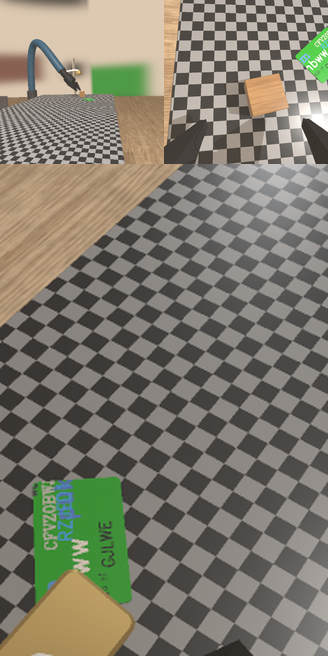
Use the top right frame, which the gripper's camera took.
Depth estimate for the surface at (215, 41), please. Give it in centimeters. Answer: 17.2
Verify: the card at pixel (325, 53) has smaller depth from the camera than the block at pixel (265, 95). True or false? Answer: false
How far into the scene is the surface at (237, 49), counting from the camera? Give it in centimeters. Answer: 17.0
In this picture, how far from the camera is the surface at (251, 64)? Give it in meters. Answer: 0.166
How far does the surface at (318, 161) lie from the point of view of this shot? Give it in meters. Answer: 0.081
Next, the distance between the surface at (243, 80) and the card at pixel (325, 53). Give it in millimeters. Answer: 127
